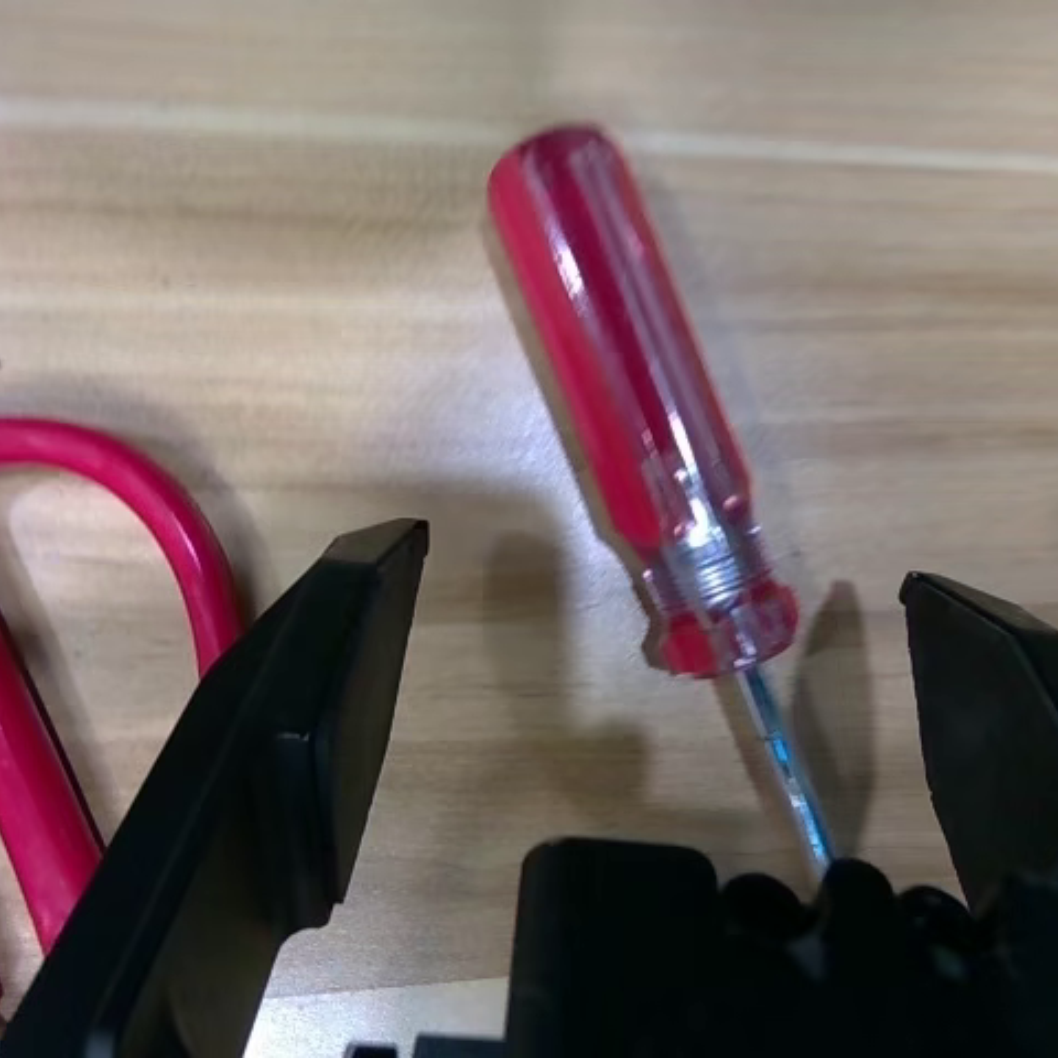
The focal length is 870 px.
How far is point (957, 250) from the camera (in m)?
0.146
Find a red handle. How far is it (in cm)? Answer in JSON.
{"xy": [567, 203], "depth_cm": 12.4}
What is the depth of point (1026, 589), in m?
0.146
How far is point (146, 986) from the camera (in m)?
0.059
